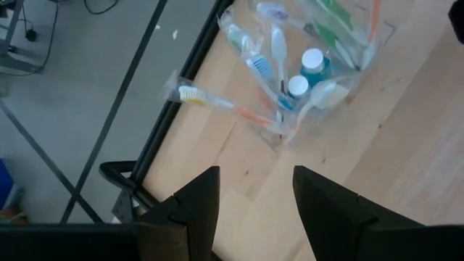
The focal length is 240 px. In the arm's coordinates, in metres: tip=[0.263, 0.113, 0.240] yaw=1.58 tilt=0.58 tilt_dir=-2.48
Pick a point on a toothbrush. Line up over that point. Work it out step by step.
Toothbrush: pixel (278, 42)
Spot straight below the gripper: (306, 162)
Offset right in the picture ≈ -0.007 m
Offset up in the picture ≈ 0.112 m
Picture right, in the arm's axes = (cos(yaw), sin(yaw)) = (cos(1.58), sin(1.58)) = (-0.009, 1.000)
Picture up, in the arm's axes = (-sin(yaw), cos(yaw)) = (-1.000, -0.009)
Move = offset right × picture right + offset up × picture up = -0.007 × (-0.009, 1.000) + 0.112 × (-1.000, -0.009) = (-0.112, -0.008) m
Goal = tip + move = (0.263, 0.113) + (-0.112, -0.008) = (0.151, 0.105) m
Distance to move = √((-0.112)² + (-0.008)²) = 0.112 m
Lined up before moving (within 0.02 m)? 0.112 ≥ 0.02, so no
